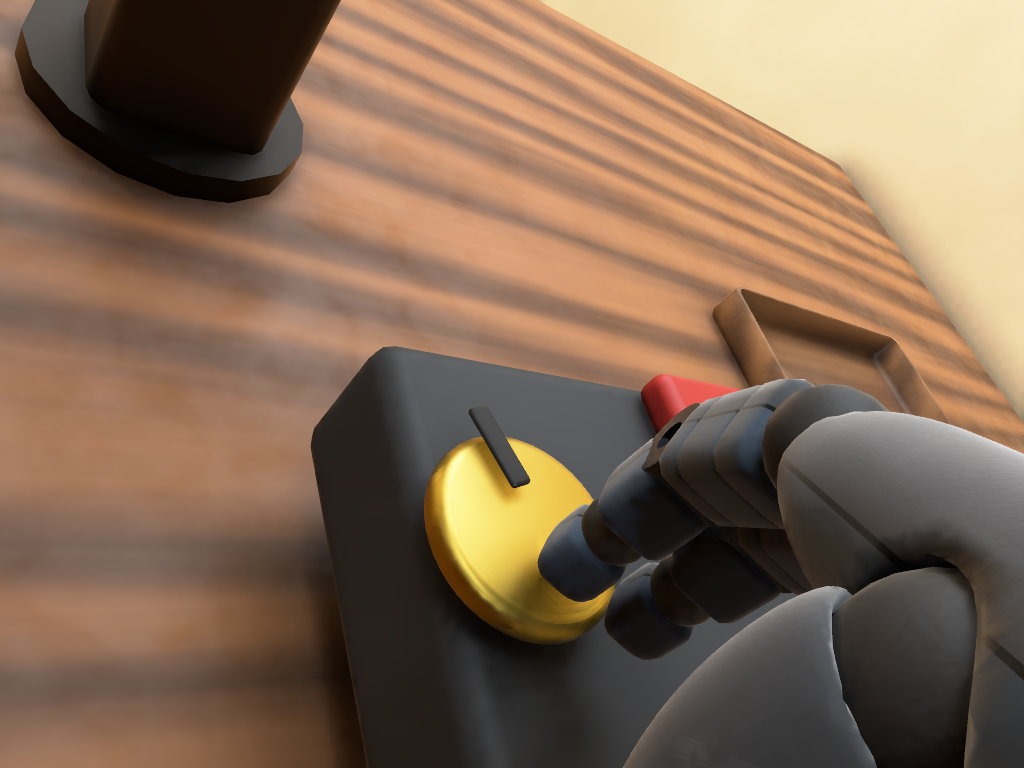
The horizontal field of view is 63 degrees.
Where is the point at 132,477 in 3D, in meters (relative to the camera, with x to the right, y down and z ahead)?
(-0.108, 0.027, 0.240)

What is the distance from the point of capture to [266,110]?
1.058ft

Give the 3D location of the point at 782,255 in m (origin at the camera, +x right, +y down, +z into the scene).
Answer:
(0.219, -0.104, 0.679)

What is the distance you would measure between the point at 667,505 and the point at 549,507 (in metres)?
0.049

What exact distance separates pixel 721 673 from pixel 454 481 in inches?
4.57

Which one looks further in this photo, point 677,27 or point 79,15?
point 677,27

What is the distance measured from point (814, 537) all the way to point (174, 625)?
0.609 ft

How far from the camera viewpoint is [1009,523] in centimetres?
6.7

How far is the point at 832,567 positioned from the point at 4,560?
0.201 m

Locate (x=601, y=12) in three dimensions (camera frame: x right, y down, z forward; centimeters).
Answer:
(14.8, -61.5, 138.8)

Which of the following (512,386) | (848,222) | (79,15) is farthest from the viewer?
(848,222)

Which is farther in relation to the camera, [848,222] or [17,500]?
[848,222]

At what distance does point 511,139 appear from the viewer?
514 mm

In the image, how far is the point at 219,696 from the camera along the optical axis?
218 mm

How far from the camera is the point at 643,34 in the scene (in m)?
1.301

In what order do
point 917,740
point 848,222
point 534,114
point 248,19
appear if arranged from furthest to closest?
point 848,222, point 534,114, point 248,19, point 917,740

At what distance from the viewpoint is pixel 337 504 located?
22.6 centimetres

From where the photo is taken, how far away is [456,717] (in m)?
0.174

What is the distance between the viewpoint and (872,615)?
0.068 m

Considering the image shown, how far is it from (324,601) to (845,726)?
209mm

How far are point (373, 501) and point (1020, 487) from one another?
0.529ft

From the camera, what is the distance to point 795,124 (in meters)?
1.060

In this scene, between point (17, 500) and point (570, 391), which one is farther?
point (570, 391)
